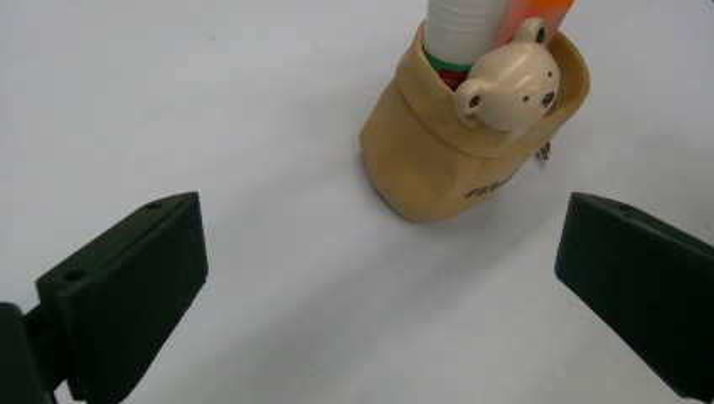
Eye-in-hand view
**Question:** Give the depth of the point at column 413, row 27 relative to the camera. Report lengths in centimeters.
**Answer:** 26.4 centimeters

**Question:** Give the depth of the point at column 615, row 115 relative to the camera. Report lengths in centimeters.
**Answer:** 26.6 centimeters

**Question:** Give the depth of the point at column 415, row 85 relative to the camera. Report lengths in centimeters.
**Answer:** 14.0 centimeters

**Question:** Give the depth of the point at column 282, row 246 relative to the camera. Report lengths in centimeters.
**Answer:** 17.3 centimeters

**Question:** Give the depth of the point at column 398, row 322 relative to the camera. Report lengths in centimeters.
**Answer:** 16.8 centimeters

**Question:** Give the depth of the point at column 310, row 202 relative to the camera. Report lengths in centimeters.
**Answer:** 18.6 centimeters

